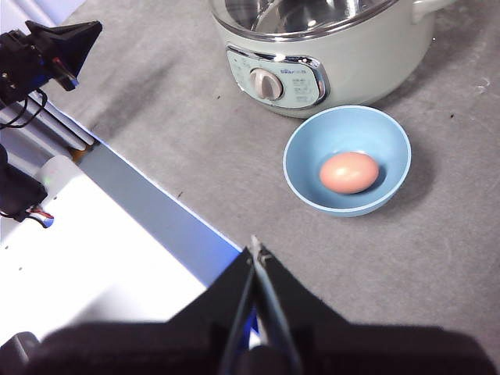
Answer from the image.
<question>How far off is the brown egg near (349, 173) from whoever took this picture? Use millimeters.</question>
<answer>About 355mm.</answer>
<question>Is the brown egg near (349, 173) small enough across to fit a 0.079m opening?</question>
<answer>Yes</answer>
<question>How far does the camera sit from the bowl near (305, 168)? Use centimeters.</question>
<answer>Roughly 38.5cm.</answer>
